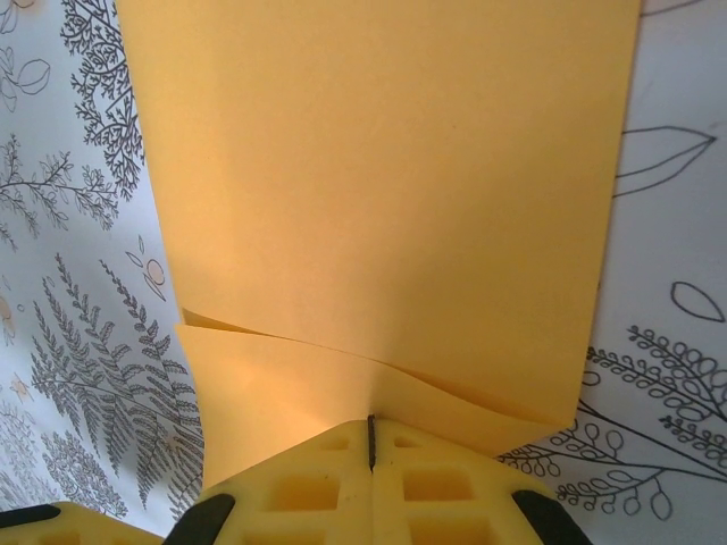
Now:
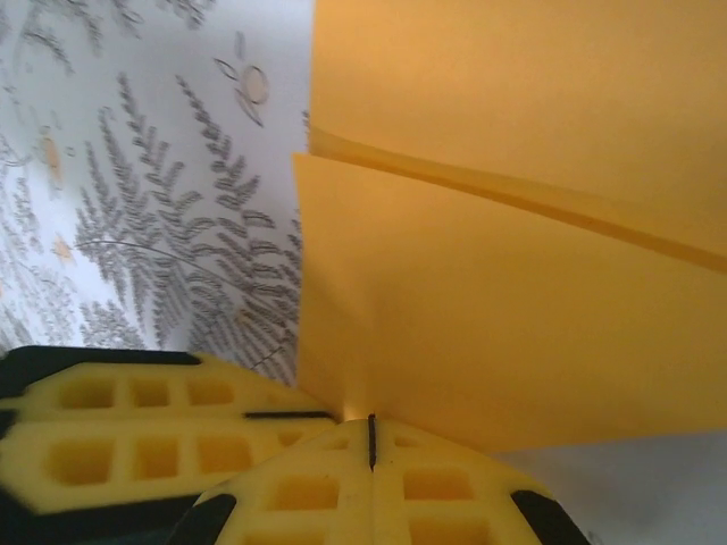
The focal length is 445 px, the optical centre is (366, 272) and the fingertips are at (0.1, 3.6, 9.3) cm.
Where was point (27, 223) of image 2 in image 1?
out of view
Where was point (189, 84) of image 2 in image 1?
[109, 266]
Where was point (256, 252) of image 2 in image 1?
[177, 392]
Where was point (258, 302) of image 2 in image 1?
[185, 430]
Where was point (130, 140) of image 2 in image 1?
[69, 302]
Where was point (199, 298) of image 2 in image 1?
[140, 427]
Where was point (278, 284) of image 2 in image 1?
[197, 416]
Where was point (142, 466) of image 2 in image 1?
out of view
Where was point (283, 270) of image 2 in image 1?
[197, 406]
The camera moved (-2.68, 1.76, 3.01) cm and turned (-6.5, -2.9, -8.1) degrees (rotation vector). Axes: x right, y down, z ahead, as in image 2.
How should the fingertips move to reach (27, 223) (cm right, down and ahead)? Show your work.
In image 1: out of view, so can't triangulate
Depth ≈ 21.3 cm
Right of the camera ≈ -16.5 cm
Down from the camera ≈ -2.4 cm
Offset = (right, down, depth) − fingertips = (-16.5, -2.4, 21.3) − (0.1, 3.6, 9.3) = (-16.6, -6.0, 12.0) cm
Between the fingers? no
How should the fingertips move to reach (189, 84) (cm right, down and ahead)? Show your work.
In image 1: (109, 266)
Lens distortion: small
With the camera's turn undone = (109, 266) rotated by (6.5, 2.9, 8.1) degrees = (142, 182)
Disparity in y = 182 − 84 = 98 px
Pixels from centre = 182 − 272 = -90 px
Depth = (focal length × move down − pixels from centre × move ahead) ÷ disparity = (445 × 1.76 − (-90) × 3.01) ÷ 98 = (783.2 − (-270.9)) ÷ 98 = 1054.1 ÷ 98 = 10.8 cm
Right of the camera = (x − centre x) × depth ÷ focal length = (189 − 366) × 10.8 ÷ 445 = -4.3 cm
Down from the camera = (y − centre y) × depth ÷ focal length = (84 − 272) × 10.8 ÷ 445 = -4.6 cm
Offset = (right, down, depth) − fingertips = (-4.3, -4.6, 10.8) − (0.1, 3.6, 9.3) = (-4.4, -8.2, 1.5) cm
Between the fingers? no
